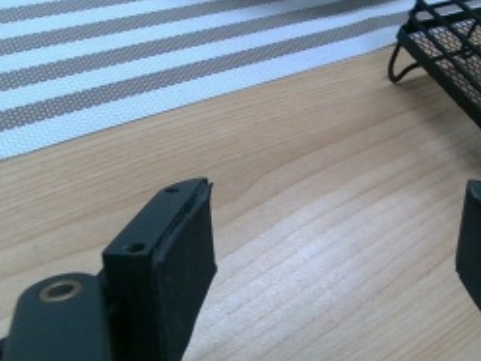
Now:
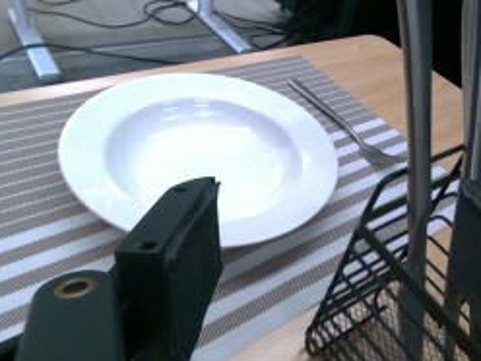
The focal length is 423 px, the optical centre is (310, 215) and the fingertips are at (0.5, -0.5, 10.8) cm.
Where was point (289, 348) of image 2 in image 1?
[369, 74]
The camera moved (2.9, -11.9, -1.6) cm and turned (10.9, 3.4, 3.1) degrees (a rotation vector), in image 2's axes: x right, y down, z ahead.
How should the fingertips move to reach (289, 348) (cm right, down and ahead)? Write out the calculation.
Match in image 1: (369, 74)
Lens distortion: small
Without the rotation = (369, 74) rotated by (-10.9, -3.4, -3.1) degrees = (336, 157)
Parallax in y = 157 - 348 = -191 px
Pixels from centre = 157 - 215 = -58 px
Depth = (focal length * move down - pixels from centre * move ahead) / parallax = (423 * (-11.9) - (-58) * (-1.6)) / (-191) = (-5033.7 - 92.8) / (-191) = -5126.5 / (-191) = 26.8 cm
Right of the camera = (x - centre x) * depth / focal length = (289 - 310) * 26.8 / 423 = -1.3 cm
Down from the camera = (y - centre y) * depth / focal length = (348 - 215) * 26.8 / 423 = 8.4 cm
Offset = (right, down, depth) - fingertips = (-1.3, 8.4, 26.8) - (0.5, -0.5, 10.8) = (-1.8, 8.9, 16.0) cm
If I closed now, would that point be between the fingertips? no
